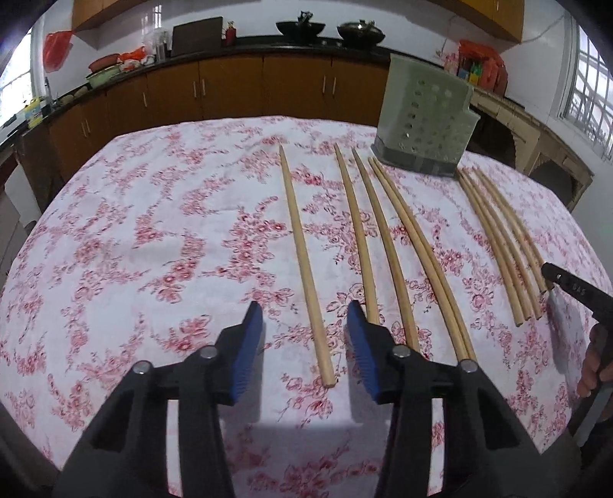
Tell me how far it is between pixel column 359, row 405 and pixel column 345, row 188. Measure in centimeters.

19.7 cm

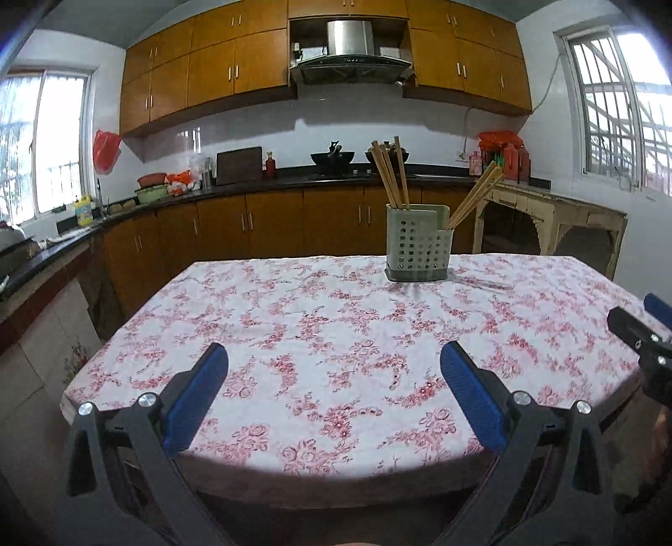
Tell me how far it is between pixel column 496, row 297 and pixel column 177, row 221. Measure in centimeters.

193.9 cm

